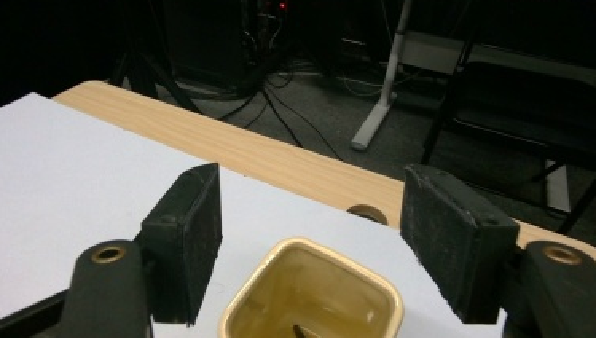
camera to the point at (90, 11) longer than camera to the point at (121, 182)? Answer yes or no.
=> Yes.
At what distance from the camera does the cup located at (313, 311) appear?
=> 255 millimetres.
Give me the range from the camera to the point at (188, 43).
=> 1552 millimetres.
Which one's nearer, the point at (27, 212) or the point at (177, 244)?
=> The point at (177, 244).
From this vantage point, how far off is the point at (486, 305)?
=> 76 millimetres.
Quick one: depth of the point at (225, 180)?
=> 406 millimetres.
